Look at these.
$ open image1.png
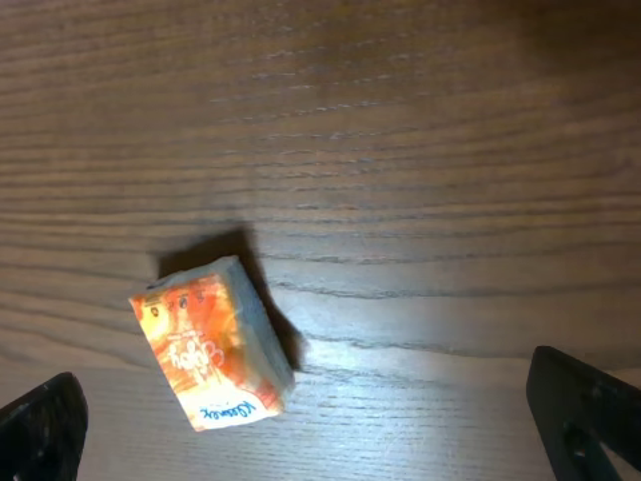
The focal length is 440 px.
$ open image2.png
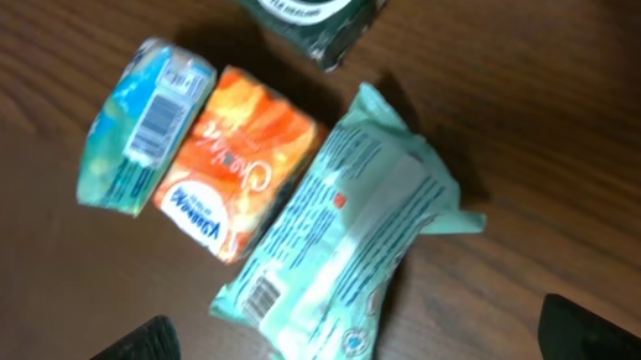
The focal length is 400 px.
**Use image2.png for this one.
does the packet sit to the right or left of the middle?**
left

